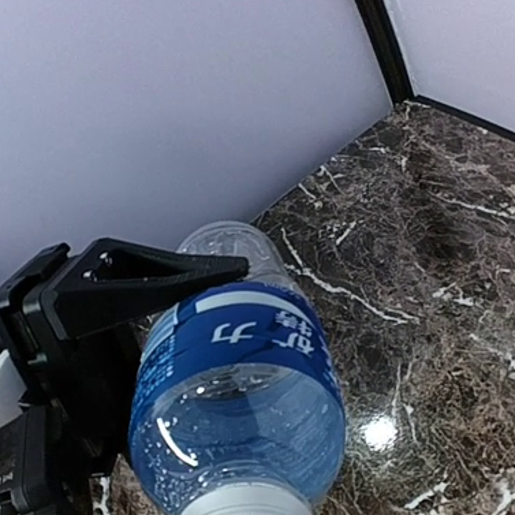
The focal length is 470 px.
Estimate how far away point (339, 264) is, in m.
0.53
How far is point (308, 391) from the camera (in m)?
0.13
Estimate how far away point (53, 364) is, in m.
0.18
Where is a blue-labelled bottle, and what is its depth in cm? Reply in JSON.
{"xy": [238, 425], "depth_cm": 11.8}
